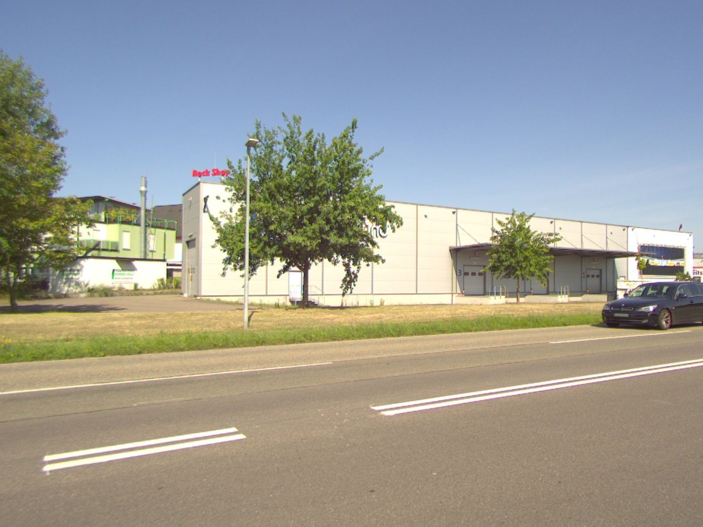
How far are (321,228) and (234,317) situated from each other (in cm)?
499

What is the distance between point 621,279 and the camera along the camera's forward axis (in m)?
54.5

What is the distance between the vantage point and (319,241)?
2080cm

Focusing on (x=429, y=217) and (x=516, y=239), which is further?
(x=429, y=217)

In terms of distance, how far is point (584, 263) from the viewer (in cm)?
5911

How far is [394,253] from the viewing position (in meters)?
45.2

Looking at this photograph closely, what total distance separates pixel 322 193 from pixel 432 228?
2571 cm

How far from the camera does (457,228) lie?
4916 centimetres

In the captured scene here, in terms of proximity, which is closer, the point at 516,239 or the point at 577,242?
the point at 516,239

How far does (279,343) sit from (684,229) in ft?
258

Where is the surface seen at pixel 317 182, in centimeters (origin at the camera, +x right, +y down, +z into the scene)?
(-135, -310, 1930)

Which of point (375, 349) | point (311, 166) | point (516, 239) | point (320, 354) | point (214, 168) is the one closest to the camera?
point (320, 354)

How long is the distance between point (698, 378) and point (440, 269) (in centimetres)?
4140

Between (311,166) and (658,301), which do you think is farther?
(311,166)

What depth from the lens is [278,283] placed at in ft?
129

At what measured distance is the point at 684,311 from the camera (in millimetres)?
15447

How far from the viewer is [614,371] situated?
275 inches

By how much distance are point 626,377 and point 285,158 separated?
61.9 feet

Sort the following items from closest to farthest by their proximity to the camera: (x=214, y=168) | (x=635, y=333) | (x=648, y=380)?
(x=648, y=380)
(x=635, y=333)
(x=214, y=168)

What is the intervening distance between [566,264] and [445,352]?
54.0 meters

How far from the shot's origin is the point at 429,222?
47309 millimetres

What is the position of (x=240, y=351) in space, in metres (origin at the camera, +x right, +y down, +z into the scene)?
(-2.16, 1.65, 9.41)

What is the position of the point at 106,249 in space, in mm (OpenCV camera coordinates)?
(-25575, -1455, 50647)
